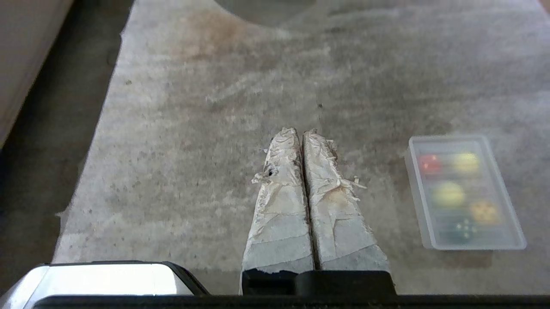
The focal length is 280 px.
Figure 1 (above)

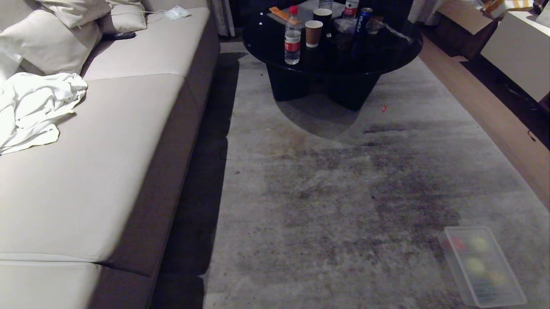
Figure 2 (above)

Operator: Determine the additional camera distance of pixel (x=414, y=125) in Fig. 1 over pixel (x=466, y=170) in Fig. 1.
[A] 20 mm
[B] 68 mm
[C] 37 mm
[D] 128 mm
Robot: [D] 128 mm
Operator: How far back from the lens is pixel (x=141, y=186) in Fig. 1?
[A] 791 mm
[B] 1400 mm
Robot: [A] 791 mm
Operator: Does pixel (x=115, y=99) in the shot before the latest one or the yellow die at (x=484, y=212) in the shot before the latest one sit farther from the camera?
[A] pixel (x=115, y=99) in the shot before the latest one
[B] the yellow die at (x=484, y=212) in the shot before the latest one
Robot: [A] pixel (x=115, y=99) in the shot before the latest one
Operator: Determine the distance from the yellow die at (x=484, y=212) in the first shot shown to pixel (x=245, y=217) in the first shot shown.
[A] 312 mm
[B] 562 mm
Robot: [B] 562 mm
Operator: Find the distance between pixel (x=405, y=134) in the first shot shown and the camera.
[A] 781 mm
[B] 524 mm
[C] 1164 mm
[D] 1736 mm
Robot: [A] 781 mm
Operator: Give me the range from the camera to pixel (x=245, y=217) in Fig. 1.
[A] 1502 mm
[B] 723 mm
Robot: [B] 723 mm
